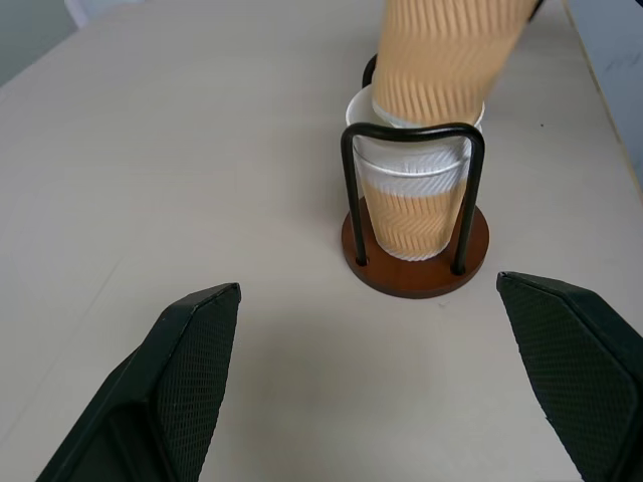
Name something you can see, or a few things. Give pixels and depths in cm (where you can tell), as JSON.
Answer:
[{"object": "wire cup holder", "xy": [414, 263]}, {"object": "paper cups", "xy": [414, 202], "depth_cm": 21.2}]

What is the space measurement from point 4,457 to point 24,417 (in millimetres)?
22

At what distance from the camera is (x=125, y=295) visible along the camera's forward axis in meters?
0.285

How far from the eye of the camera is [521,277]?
9.4 centimetres

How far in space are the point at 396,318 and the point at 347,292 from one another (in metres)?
0.036

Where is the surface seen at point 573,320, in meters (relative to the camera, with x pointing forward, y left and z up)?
(0.073, -0.047, -0.015)

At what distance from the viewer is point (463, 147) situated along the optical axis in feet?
0.615

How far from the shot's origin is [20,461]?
8.90 inches

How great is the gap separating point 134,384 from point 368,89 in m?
0.195

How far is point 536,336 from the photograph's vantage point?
0.087 meters

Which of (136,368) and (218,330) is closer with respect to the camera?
(136,368)

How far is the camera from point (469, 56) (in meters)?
0.154

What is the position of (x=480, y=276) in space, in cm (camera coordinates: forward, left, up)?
(25.7, -10.3, -2.2)

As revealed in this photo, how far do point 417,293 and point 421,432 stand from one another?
0.262 ft

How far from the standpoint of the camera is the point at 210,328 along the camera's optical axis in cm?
8.3

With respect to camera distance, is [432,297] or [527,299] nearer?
[527,299]

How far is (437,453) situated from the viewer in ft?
0.653

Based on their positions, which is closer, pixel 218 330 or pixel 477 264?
pixel 218 330
